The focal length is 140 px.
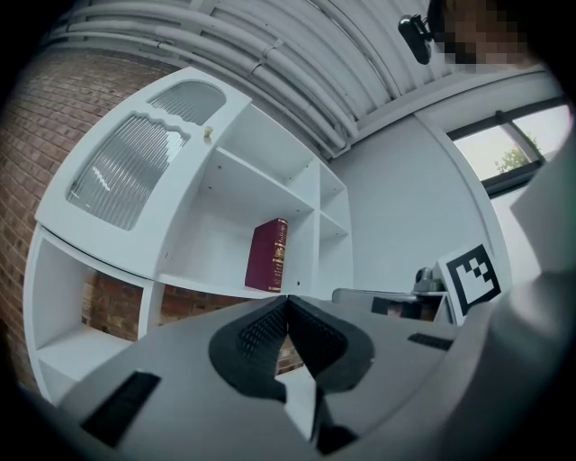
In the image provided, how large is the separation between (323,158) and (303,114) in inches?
23.05

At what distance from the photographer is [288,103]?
2.859ft

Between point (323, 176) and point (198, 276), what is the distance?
0.76m

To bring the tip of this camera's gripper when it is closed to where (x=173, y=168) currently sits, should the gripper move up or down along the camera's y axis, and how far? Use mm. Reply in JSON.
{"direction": "up", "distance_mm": 171}

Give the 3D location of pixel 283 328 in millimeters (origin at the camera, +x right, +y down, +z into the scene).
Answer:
(-3, 81, 97)

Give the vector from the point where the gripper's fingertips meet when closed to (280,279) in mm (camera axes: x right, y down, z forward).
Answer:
(-30, 89, 263)

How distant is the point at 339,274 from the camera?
63.7cm

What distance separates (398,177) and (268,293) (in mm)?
1205

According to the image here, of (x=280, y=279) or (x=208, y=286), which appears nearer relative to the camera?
(x=208, y=286)

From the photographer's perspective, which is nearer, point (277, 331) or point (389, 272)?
point (277, 331)

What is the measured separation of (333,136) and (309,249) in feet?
3.65

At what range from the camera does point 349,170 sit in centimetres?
125.8

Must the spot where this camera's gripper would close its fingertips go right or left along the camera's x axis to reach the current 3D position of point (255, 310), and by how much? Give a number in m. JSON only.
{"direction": "left", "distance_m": 0.029}

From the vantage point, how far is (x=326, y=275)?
690 millimetres

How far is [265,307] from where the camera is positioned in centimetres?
8.6

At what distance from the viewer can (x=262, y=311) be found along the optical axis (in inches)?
3.14

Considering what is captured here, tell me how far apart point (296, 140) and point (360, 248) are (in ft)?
2.79

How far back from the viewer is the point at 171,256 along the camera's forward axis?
1.005 ft

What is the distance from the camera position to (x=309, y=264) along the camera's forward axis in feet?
1.44

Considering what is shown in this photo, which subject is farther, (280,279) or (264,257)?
(264,257)

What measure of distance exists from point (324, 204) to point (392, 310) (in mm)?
824

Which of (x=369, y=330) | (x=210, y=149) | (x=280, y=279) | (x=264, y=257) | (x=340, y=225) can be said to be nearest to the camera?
(x=369, y=330)

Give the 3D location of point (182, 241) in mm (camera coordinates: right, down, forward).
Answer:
(-354, 41, 388)

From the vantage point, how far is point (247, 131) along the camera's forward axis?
52.2 centimetres

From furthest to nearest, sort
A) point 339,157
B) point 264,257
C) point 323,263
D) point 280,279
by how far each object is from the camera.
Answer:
1. point 339,157
2. point 323,263
3. point 264,257
4. point 280,279

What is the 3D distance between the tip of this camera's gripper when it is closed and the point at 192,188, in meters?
0.32

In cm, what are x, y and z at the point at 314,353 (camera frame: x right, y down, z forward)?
(1.7, 8.2, 7.1)
